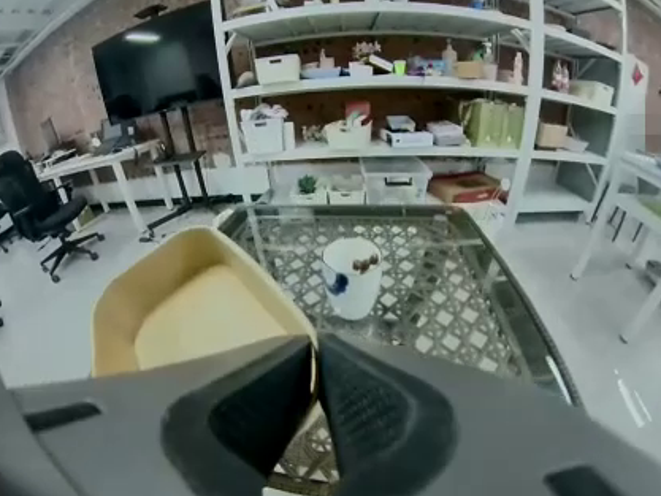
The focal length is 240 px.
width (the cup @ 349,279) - 66 millimetres
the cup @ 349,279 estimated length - 108 millimetres
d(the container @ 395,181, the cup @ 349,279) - 1240 millimetres
